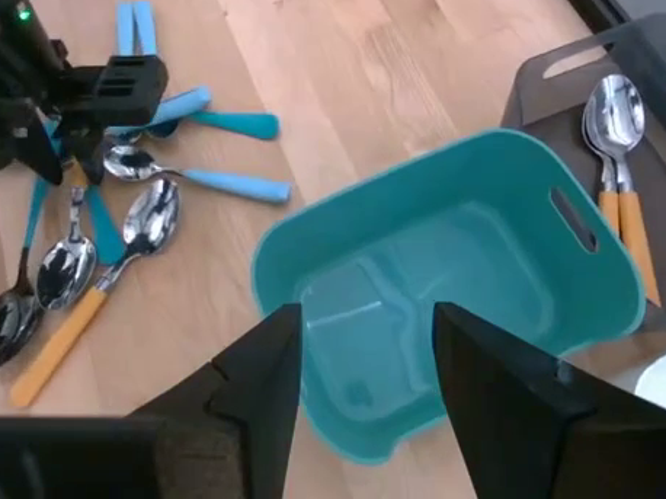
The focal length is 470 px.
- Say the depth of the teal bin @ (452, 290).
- I'd estimate 344 millimetres.
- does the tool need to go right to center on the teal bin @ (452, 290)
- Yep.
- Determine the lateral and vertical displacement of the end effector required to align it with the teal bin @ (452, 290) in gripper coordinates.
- You'd move 85 millimetres right and 98 millimetres down.
